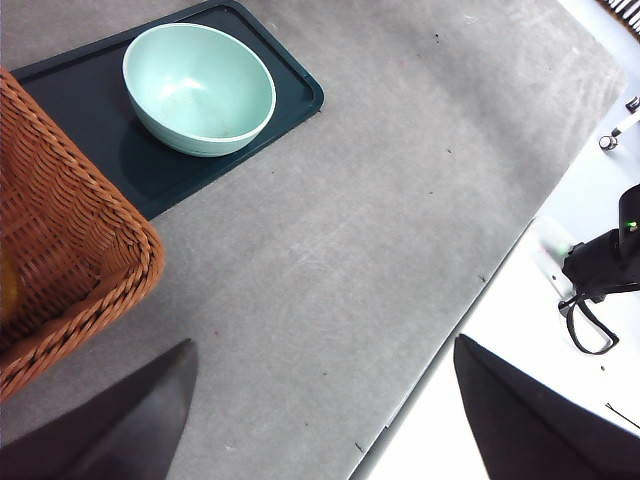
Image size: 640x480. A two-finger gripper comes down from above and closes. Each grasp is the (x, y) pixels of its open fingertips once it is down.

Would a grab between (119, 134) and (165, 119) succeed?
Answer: Yes

